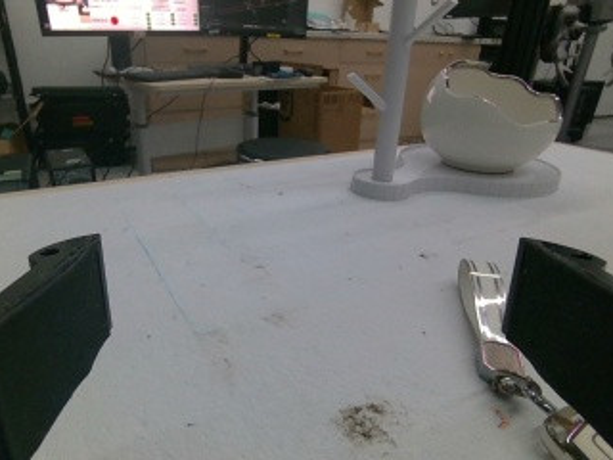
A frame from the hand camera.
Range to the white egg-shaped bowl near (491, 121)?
~39.0 centimetres
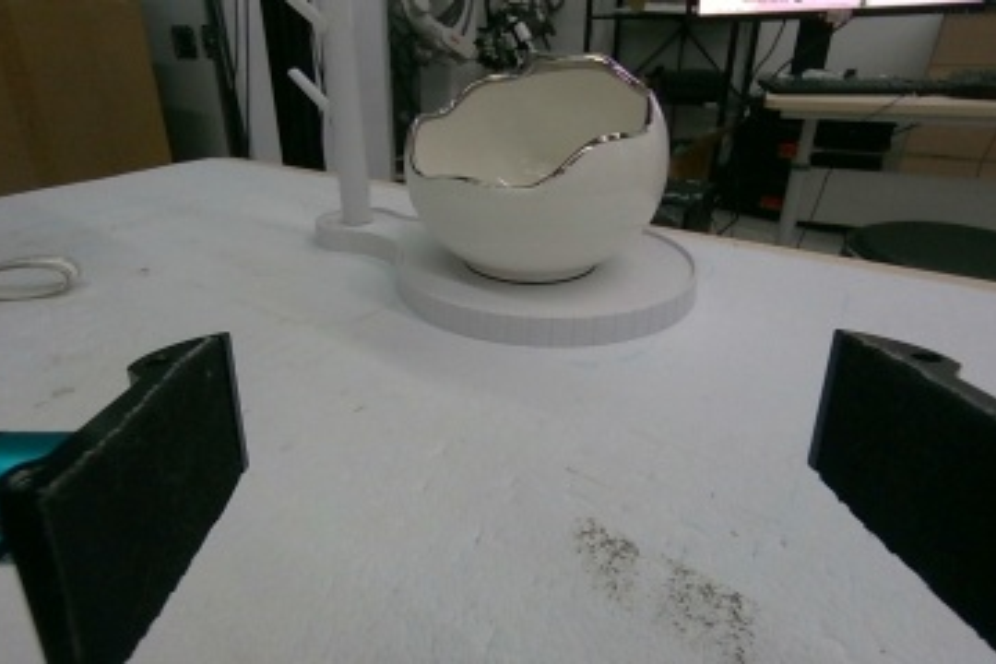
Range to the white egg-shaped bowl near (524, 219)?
~26.6 centimetres
